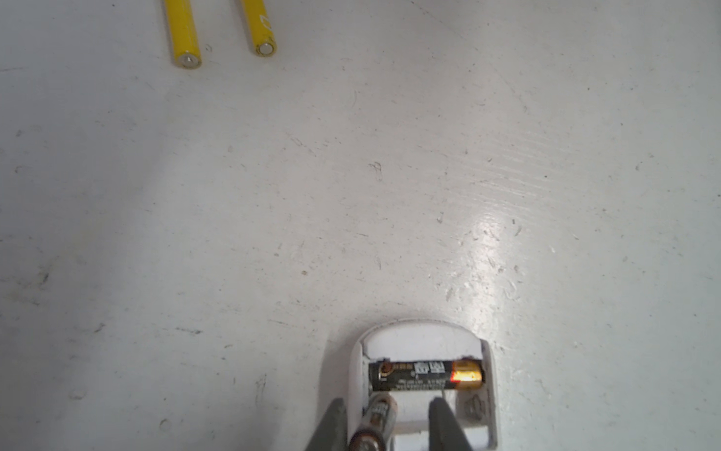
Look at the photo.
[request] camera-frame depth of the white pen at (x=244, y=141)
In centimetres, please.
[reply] White pen not visible
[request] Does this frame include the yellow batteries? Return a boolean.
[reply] True
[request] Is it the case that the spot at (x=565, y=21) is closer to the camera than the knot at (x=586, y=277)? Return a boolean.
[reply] Can't see any knot
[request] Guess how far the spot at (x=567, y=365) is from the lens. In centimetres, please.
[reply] 14.4
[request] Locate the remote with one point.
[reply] (x=415, y=336)
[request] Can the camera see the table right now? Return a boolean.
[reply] True
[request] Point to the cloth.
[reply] Not in frame
